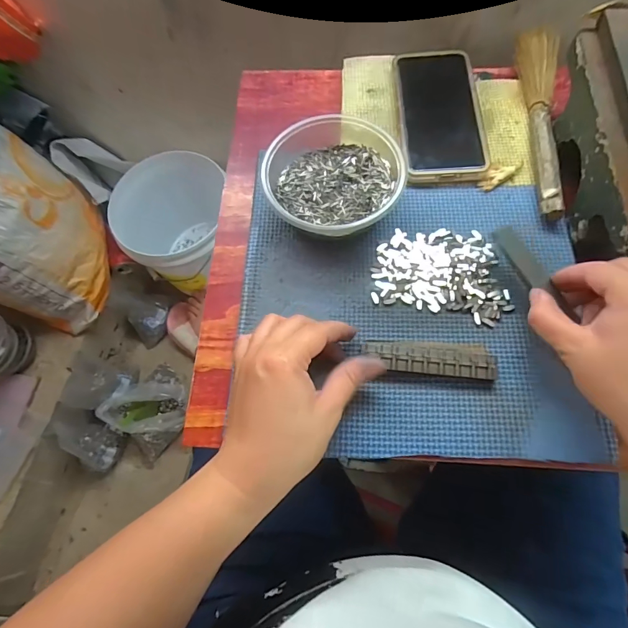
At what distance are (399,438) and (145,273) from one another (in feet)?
2.742

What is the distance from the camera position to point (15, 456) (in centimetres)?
80.9

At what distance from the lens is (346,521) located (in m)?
0.467

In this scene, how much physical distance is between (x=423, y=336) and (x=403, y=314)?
0.074 ft

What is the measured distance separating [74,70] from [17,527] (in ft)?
2.975

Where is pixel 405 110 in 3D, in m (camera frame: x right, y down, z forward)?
(0.089, -0.197, 0.383)

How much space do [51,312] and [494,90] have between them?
856mm

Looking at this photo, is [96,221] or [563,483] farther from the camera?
[96,221]

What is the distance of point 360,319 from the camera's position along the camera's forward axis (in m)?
0.317

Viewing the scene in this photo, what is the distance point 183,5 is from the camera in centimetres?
58.8

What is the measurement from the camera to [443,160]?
1.188 ft

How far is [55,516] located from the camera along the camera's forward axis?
87.7cm

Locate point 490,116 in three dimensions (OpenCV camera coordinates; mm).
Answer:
(172, -193, 387)

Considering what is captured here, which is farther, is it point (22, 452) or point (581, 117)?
point (22, 452)

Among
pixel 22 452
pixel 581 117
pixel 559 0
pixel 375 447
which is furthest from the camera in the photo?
pixel 22 452

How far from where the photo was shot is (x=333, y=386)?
0.859 ft

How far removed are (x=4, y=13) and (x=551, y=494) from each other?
950mm

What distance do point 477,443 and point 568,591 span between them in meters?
0.185

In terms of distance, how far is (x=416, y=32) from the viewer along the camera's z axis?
0.545m

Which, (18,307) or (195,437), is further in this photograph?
(18,307)

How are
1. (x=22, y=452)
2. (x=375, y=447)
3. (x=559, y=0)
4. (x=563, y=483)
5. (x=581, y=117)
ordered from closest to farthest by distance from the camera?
(x=375, y=447)
(x=581, y=117)
(x=563, y=483)
(x=559, y=0)
(x=22, y=452)

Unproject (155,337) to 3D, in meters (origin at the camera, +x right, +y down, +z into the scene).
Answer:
(-0.398, 0.060, 0.991)

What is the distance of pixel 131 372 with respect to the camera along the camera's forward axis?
3.255 ft
